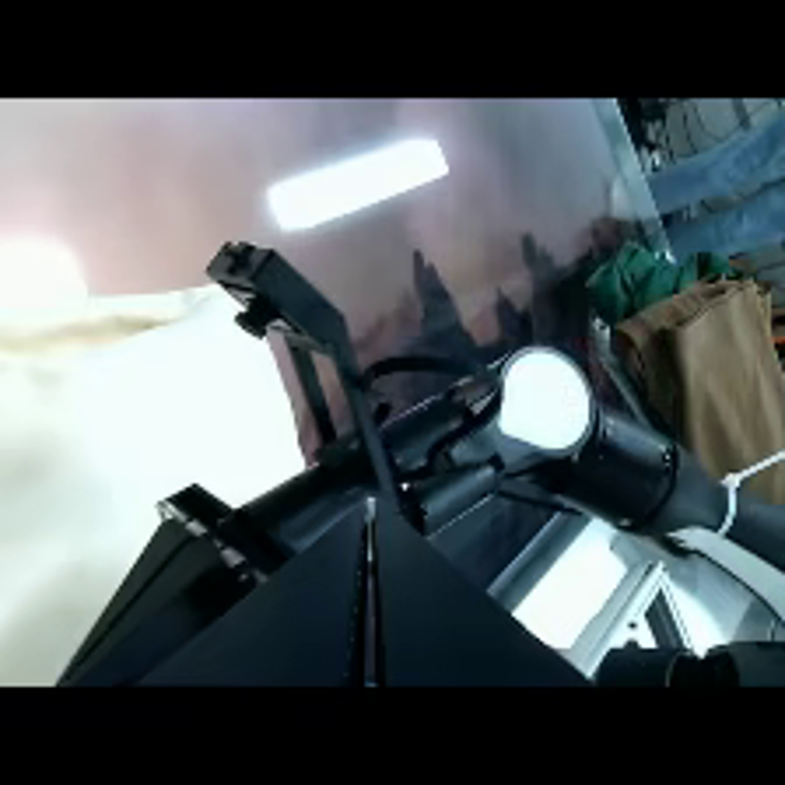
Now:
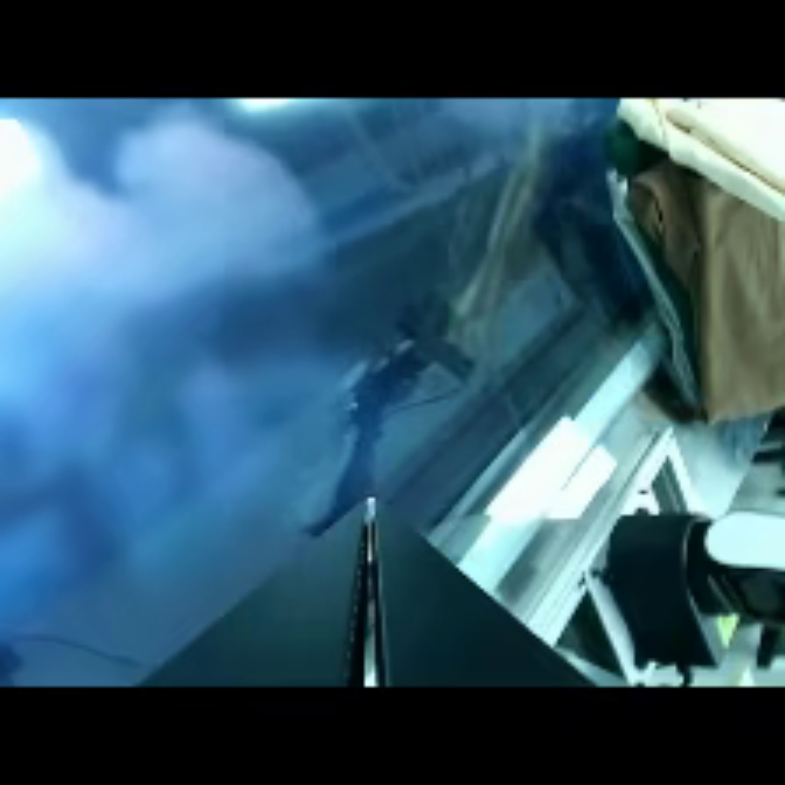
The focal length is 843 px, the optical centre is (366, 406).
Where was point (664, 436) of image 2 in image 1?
[656, 569]
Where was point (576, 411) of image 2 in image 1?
[564, 546]
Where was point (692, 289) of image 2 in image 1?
[676, 427]
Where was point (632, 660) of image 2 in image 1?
out of view
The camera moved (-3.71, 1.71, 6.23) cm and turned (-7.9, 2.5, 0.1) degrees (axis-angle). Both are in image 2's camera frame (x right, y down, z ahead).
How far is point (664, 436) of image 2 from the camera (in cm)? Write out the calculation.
In image 1: (656, 569)
Lens distortion: small
With the camera's turn undone = (656, 569) rotated by (7.9, -2.5, -0.1) degrees = (611, 449)
Shift in x = 611 - 664 = -53 px
Pixels from centre = 611 - 366 = 245 px
Depth = (focal length × move right - pixels from centre × move ahead) / shift = (843 × (-3.71) - 245 × 6.23) / (-53) = (-3127.53 - 1526.35) / (-53) = -4653.88 / (-53) = 87.8 cm
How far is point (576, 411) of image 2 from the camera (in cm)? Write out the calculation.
In image 1: (564, 546)
Lens distortion: small
With the camera's turn undone = (564, 546) rotated by (7.9, -2.5, -0.1) degrees = (523, 427)
Shift in x = 523 - 576 = -53 px
Pixels from centre = 523 - 366 = 157 px
Depth = (focal length × move right - pixels from centre × move ahead) / shift = (843 × (-3.71) - 157 × 6.23) / (-53) = (-3127.53 - 978.11) / (-53) = -4105.64 / (-53) = 77.5 cm
